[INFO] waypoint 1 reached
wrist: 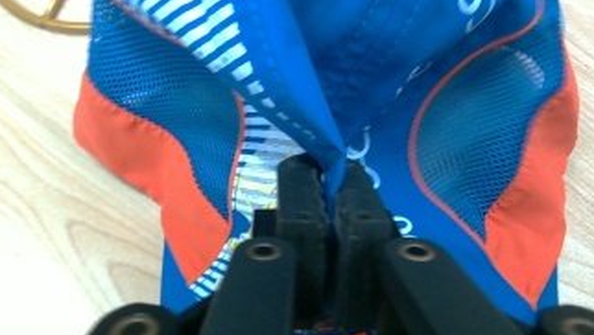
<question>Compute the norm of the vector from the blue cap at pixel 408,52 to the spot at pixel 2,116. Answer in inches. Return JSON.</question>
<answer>{"value_in": 7.6}</answer>
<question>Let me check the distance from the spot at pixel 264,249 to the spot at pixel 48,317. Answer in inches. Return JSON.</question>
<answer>{"value_in": 5.9}</answer>
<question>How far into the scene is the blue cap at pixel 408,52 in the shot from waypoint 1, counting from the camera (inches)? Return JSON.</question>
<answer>{"value_in": 4.4}</answer>
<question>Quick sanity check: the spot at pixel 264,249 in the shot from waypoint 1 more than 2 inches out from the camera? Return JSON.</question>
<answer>{"value": true}</answer>
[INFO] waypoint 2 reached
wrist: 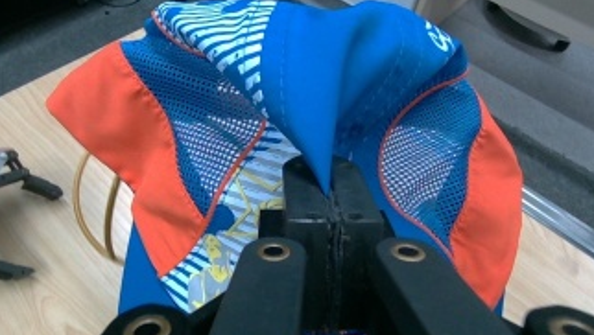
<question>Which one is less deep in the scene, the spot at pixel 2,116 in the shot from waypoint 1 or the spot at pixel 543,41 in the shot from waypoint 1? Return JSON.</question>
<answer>{"value": "spot at pixel 543,41 in the shot from waypoint 1"}</answer>
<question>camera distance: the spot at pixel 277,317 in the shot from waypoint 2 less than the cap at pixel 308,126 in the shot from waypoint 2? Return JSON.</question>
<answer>{"value": true}</answer>
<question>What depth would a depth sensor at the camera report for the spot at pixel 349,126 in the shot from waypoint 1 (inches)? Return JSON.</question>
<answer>{"value_in": 4.7}</answer>
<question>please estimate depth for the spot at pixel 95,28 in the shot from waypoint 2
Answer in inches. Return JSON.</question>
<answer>{"value_in": 61.8}</answer>
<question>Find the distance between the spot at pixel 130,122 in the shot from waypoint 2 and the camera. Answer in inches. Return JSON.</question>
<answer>{"value_in": 5.5}</answer>
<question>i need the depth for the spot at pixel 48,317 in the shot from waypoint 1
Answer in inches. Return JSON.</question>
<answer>{"value_in": 6.7}</answer>
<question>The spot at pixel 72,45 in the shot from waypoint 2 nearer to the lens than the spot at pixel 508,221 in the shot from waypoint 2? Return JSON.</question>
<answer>{"value": false}</answer>
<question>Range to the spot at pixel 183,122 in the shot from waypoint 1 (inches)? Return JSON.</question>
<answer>{"value_in": 5.5}</answer>
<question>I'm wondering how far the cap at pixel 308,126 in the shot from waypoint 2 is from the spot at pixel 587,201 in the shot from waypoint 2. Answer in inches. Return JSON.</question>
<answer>{"value_in": 58.8}</answer>
